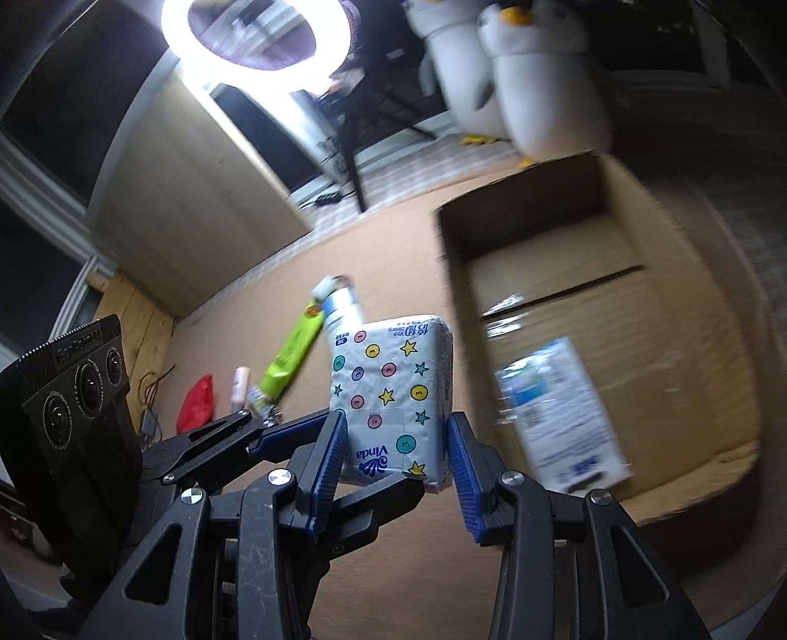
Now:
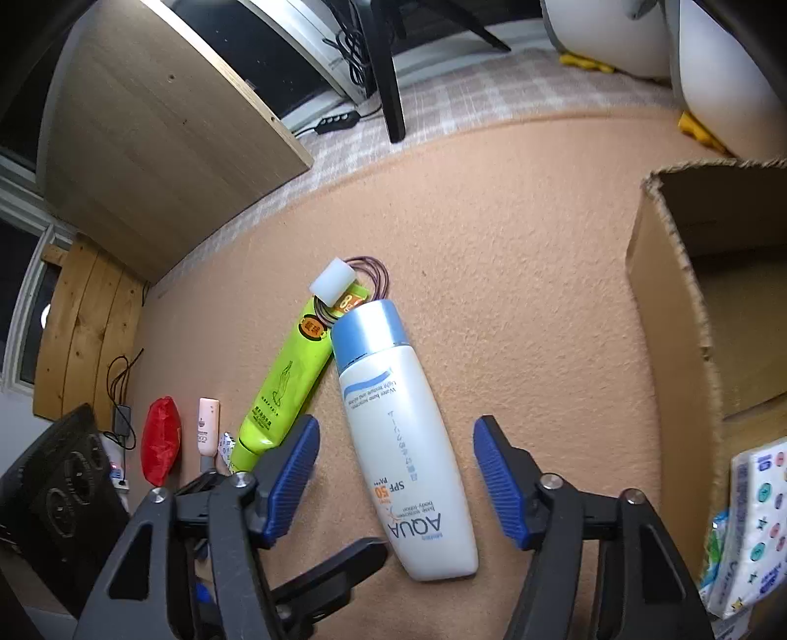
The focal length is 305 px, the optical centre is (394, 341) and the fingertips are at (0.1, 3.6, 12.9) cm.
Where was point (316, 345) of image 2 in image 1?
[313, 320]
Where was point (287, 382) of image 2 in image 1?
[296, 341]
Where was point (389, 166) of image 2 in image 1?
[358, 227]
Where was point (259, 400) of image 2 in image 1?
[279, 354]
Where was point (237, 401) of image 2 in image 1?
[262, 367]
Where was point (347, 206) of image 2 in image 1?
[332, 252]
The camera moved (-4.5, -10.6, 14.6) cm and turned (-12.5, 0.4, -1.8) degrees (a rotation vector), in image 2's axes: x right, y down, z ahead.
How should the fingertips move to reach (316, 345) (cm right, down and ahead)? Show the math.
Match in image 1: (313, 320)
Lens distortion: small
Corrected for the turn = (313, 320) rotated by (12.5, -0.4, 1.8) degrees = (309, 248)
Shift in y = 248 − 345 = -97 px
Pixels from centre = 248 − 341 = -93 px
Depth = (focal length × move down − pixels from centre × move ahead) ÷ shift = (305 × (-10.6) − (-93) × 14.6) ÷ (-97) = (-3233 − (-1357.8)) ÷ (-97) = -1875.2 ÷ (-97) = 19.3 cm
Right of the camera ≈ -5.1 cm
Down from the camera ≈ 0.3 cm
Offset = (right, down, depth) − fingertips = (-5.1, 0.3, 19.3) − (0.1, 3.6, 12.9) = (-5.2, -3.3, 6.4) cm
Would closing now pinch that exact spot? no
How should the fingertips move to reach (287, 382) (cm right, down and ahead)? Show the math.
Match in image 1: (296, 341)
Lens distortion: small
Corrected for the turn = (296, 341) rotated by (12.5, -0.4, 1.8) degrees = (292, 270)
Shift in y = 270 − 382 = -112 px
Pixels from centre = 270 − 341 = -71 px
Depth = (focal length × move down − pixels from centre × move ahead) ÷ shift = (305 × (-10.6) − (-71) × 14.6) ÷ (-112) = (-3233 − (-1036.6)) ÷ (-112) = -2196.4 ÷ (-112) = 19.6 cm
Right of the camera ≈ -7.2 cm
Down from the camera ≈ 2.8 cm
Offset = (right, down, depth) − fingertips = (-7.2, 2.8, 19.6) − (0.1, 3.6, 12.9) = (-7.3, -0.8, 6.7) cm
Would closing now pinch that exact spot? no
